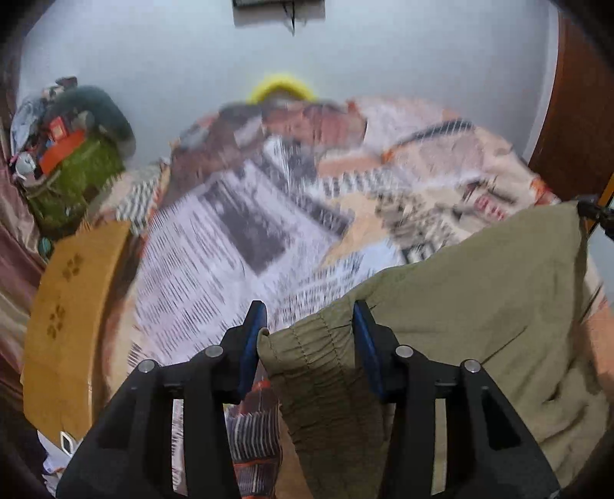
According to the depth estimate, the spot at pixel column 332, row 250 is 11.5 inches from the camera.
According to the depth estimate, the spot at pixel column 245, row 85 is 36.4 inches from the camera.
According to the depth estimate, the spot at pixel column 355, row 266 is 10.3 inches from the camera.
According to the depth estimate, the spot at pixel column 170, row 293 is 10.5 inches from the camera.
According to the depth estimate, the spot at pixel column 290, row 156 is 14.9 inches from the camera.
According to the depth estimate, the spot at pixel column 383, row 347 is 3.2 inches from the camera.
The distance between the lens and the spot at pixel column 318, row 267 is 11.4 inches.
